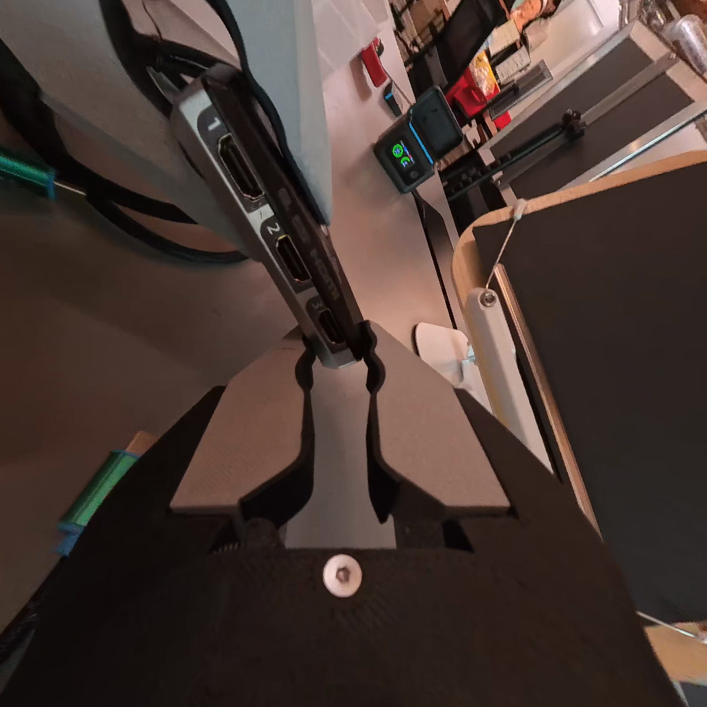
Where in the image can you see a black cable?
[154,242]

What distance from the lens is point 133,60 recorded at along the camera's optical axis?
0.08m

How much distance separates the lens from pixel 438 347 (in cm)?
37.7

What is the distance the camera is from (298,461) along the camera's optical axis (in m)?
0.07

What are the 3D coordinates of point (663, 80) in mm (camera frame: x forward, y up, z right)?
(562, 456, 515)

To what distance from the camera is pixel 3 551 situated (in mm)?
91

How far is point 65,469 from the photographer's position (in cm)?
10.6

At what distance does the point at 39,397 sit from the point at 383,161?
1.438 feet

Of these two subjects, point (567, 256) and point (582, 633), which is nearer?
point (582, 633)

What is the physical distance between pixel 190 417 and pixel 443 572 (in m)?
0.07

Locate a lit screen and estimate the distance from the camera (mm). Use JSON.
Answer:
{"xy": [401, 154], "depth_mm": 413}

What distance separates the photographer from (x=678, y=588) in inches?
8.22

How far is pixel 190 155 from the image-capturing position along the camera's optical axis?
0.08 metres

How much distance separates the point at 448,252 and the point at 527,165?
1.093 ft

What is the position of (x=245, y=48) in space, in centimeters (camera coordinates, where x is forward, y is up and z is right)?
(7.7, 7.4, -2.6)

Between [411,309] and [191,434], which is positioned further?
[411,309]

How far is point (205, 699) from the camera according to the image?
0.124ft

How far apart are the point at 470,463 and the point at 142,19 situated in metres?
0.30

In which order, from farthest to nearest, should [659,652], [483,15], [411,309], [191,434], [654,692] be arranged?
[483,15] → [411,309] → [659,652] → [191,434] → [654,692]
